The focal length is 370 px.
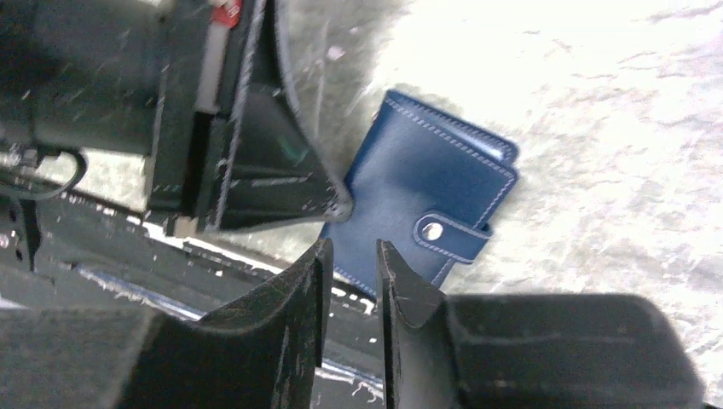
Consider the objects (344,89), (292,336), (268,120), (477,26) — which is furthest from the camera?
(344,89)

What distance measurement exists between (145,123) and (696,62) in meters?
0.224

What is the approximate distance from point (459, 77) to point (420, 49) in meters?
0.024

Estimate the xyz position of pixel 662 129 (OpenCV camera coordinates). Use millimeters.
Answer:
(138, -34, 171)

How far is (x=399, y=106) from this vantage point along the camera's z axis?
0.595ft

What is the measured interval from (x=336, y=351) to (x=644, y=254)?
0.196 metres

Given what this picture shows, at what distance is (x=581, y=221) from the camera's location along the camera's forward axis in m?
0.193

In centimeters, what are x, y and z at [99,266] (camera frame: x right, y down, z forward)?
(-21.2, 5.0, 28.9)

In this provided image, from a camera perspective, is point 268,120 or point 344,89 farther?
point 344,89

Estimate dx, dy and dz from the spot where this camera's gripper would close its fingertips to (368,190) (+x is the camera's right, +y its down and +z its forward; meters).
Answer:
(0.006, -0.025, 0.052)

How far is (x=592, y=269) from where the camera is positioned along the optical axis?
20.0cm

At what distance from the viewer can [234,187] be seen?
15.7cm

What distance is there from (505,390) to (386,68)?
7.27 inches

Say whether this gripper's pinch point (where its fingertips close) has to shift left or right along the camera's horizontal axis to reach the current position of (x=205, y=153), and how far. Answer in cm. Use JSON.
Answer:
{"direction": "left", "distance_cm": 5.3}

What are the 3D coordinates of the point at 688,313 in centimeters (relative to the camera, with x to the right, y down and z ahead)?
(17.1, 5.9, 19.5)

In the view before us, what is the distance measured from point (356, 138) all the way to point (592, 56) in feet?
0.396

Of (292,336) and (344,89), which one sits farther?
(344,89)

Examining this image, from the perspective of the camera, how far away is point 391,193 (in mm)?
197

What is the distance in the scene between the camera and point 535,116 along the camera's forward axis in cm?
18.3

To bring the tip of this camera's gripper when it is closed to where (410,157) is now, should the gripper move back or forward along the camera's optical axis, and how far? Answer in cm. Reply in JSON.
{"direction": "forward", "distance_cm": 3.8}

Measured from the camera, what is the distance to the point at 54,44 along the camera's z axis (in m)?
0.104

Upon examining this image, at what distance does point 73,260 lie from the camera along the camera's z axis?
0.964ft

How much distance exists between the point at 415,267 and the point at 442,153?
0.065 m

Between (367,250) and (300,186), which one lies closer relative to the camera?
(300,186)

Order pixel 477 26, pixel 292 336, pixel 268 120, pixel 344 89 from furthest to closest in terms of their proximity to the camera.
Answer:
pixel 344 89 → pixel 477 26 → pixel 268 120 → pixel 292 336

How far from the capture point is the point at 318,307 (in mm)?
112

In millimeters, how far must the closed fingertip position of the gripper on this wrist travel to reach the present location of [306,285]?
55
